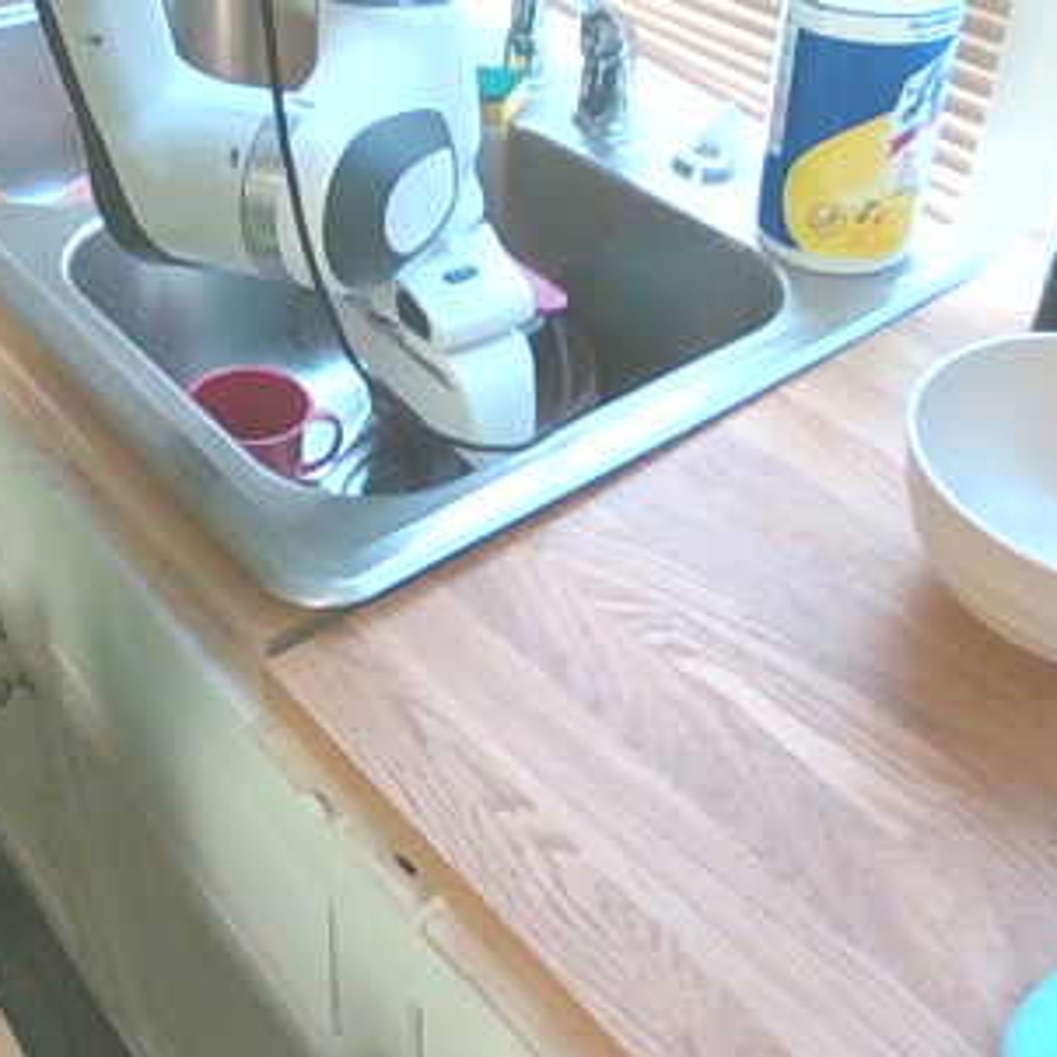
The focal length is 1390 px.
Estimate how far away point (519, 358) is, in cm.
76.0
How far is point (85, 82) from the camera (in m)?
0.650
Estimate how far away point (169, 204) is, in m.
0.684
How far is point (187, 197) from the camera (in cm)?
67.8
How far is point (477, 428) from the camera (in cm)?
76.1
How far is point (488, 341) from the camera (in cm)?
75.8
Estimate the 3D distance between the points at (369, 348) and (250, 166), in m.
0.231
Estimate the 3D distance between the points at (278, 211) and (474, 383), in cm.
15.7
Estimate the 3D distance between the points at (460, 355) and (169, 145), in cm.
19.0
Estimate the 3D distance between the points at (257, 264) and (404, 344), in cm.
15.8
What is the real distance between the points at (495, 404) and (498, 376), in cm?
1.6
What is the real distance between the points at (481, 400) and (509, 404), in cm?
1.9
